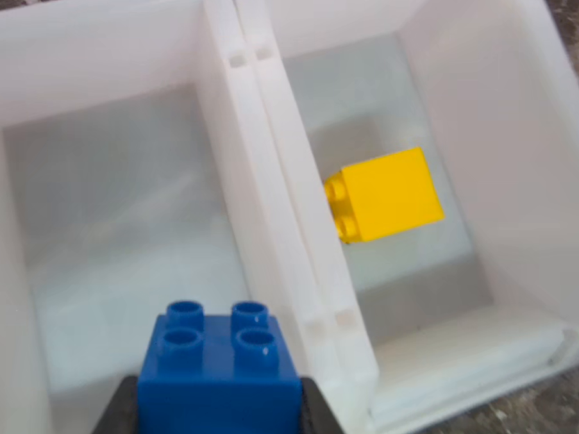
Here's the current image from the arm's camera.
bins pixel	x=56, y=14
farther of the yellow brick and the spot at x=292, y=340	the yellow brick
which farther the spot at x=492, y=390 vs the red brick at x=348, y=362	red brick not found
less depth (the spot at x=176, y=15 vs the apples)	not in the image
viewer distance to the blue brick	9.6 centimetres
